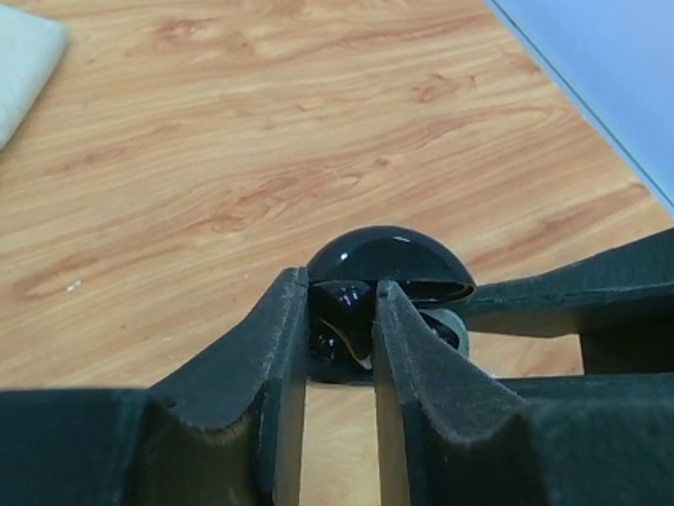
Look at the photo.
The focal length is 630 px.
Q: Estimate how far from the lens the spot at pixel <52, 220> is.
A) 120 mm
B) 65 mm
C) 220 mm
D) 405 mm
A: D
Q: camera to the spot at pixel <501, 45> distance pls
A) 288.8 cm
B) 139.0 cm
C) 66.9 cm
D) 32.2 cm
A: C
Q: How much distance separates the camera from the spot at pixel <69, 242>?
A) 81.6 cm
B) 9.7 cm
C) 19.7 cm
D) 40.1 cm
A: D
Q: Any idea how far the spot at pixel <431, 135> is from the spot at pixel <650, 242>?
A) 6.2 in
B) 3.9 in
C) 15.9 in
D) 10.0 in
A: C
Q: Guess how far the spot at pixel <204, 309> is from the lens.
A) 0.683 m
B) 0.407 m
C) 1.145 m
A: B
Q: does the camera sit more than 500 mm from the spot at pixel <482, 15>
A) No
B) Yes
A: B
